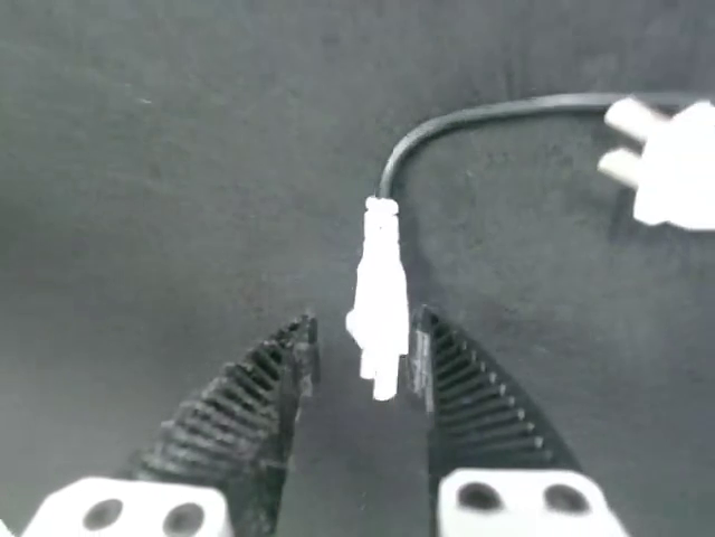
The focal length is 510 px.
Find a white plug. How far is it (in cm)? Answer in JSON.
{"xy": [671, 178], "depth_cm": 11.5}
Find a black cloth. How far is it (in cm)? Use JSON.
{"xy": [194, 148], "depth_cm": 13.4}
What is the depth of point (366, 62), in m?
0.119
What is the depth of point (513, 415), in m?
0.094
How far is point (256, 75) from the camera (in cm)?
12.3
